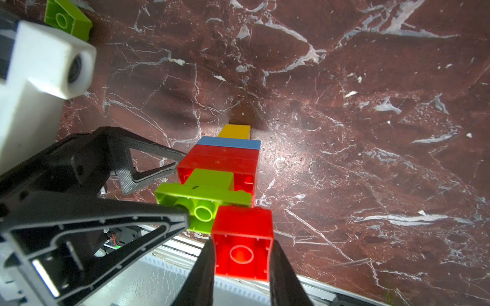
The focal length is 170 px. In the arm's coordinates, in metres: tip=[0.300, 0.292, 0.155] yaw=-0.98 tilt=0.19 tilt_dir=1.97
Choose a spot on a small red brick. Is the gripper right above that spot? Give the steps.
Small red brick: pixel (242, 243)
Spot straight below the gripper: (242, 248)
Error right in the image: about 0.000 m
Error up in the image: about 0.004 m
Image right, in the arm's axes = (cos(yaw), sin(yaw)) = (cos(-0.98), sin(-0.98)) = (0.557, -0.830)
Image up, in the arm's axes = (-sin(yaw), cos(yaw)) = (0.830, 0.557)
Move = error right * image right + error up * image up = 0.000 * (0.557, -0.830) + 0.004 * (0.830, 0.557) = (0.003, 0.002) m
Target = tip + move = (0.300, 0.292) + (0.003, 0.002) = (0.303, 0.294) m
Length of the move = sqrt(0.003^2 + 0.002^2) = 0.004 m
Lined up (within 0.02 m)? 0.004 < 0.02, so yes
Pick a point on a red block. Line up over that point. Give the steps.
Red block: pixel (222, 164)
Spot straight below the gripper: (242, 248)
Error right in the image: about -0.027 m
Error up in the image: about 0.017 m
Image right, in the arm's axes = (cos(yaw), sin(yaw)) = (cos(-0.98), sin(-0.98)) = (0.557, -0.830)
Image up, in the arm's axes = (-sin(yaw), cos(yaw)) = (0.830, 0.557)
Move = error right * image right + error up * image up = -0.027 * (0.557, -0.830) + 0.017 * (0.830, 0.557) = (-0.001, 0.032) m
Target = tip + move = (0.300, 0.292) + (-0.001, 0.032) = (0.299, 0.324) m
Length of the move = sqrt((-0.001)^2 + 0.032^2) = 0.032 m
Lined up before moving (within 0.02 m)? 0.032 >= 0.02, so no
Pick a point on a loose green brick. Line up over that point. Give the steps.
Loose green brick: pixel (66, 20)
Spot straight below the gripper: (242, 248)
Error right in the image: about -0.221 m
Error up in the image: about 0.128 m
Image right, in the arm's axes = (cos(yaw), sin(yaw)) = (cos(-0.98), sin(-0.98)) = (0.557, -0.830)
Image up, in the arm's axes = (-sin(yaw), cos(yaw)) = (0.830, 0.557)
Move = error right * image right + error up * image up = -0.221 * (0.557, -0.830) + 0.128 * (0.830, 0.557) = (-0.017, 0.255) m
Target = tip + move = (0.300, 0.292) + (-0.017, 0.255) = (0.283, 0.547) m
Length of the move = sqrt((-0.017)^2 + 0.255^2) = 0.256 m
Lined up before moving (within 0.02 m)? 0.256 >= 0.02, so no
